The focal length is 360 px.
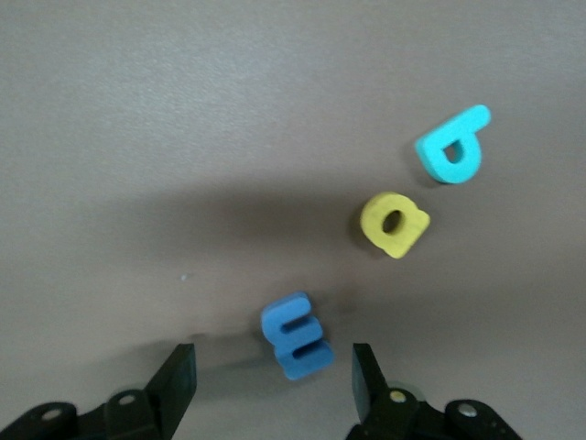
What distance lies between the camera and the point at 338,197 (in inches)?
6.08

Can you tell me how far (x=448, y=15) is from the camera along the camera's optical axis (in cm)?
14.5

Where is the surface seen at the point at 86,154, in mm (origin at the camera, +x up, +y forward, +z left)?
(28, 141, 84)

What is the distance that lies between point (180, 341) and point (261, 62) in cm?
12.5

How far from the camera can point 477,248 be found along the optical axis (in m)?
0.166

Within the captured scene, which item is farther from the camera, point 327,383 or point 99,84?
point 327,383

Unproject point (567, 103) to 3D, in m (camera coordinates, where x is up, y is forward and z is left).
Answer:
(0.054, 0.157, -0.121)

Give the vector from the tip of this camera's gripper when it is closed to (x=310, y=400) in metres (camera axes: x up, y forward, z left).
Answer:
(-0.024, 0.008, -0.018)

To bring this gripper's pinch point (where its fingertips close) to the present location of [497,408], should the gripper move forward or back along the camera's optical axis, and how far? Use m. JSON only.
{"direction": "forward", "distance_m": 0.020}

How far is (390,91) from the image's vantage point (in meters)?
0.148

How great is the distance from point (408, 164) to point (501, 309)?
88 millimetres

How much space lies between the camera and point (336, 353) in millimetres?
169

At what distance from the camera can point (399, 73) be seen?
0.483 feet

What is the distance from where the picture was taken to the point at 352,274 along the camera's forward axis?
0.162 meters

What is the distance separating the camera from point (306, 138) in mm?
148

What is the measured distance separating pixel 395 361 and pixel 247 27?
0.163 m

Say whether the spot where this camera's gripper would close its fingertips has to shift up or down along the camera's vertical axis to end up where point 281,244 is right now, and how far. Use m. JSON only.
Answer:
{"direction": "up", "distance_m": 0.053}

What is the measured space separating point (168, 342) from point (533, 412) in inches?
7.56

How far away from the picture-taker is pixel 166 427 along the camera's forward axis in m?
0.121

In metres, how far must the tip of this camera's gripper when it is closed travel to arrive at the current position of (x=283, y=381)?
0.014

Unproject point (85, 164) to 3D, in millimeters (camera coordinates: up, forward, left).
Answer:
(24, 141, 84)

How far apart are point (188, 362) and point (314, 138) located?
0.107 m

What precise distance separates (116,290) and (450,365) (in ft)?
0.532

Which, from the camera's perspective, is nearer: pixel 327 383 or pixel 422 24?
pixel 422 24
